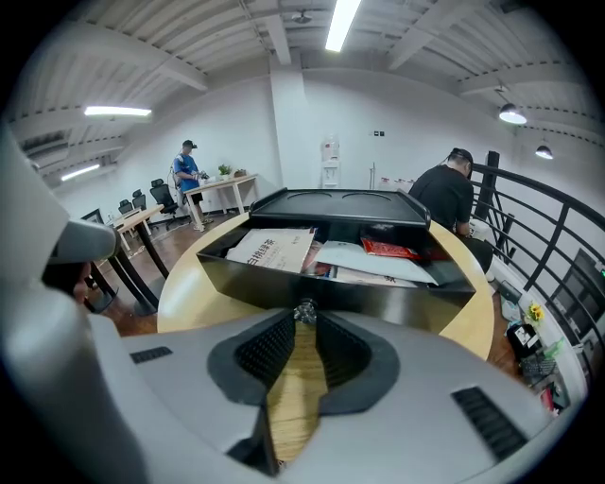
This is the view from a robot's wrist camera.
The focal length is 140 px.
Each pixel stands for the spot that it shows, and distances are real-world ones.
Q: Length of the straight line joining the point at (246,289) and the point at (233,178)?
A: 2.69 metres
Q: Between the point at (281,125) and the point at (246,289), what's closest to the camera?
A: the point at (246,289)
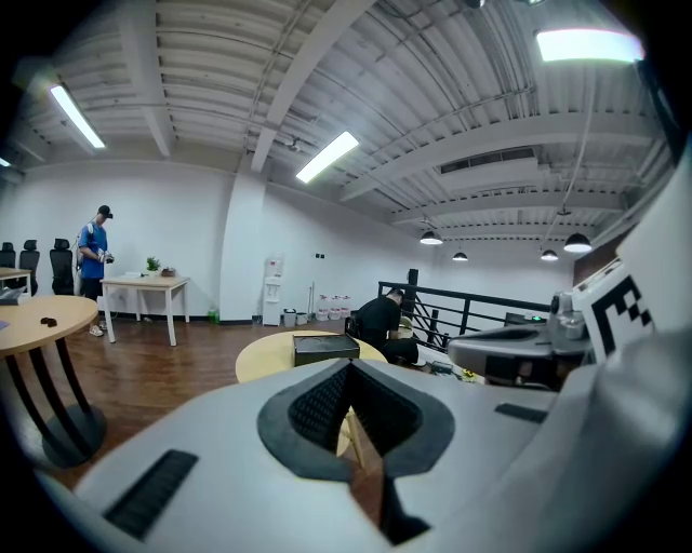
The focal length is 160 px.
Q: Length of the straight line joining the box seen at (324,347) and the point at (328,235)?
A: 3.16 metres
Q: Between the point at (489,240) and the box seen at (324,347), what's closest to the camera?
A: the box seen at (324,347)
